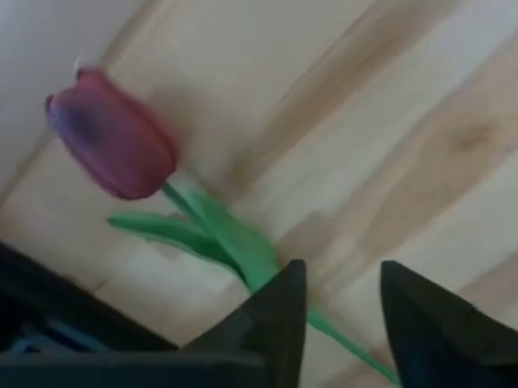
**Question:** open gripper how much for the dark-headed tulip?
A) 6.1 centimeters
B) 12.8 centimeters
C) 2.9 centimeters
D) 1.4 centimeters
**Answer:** C

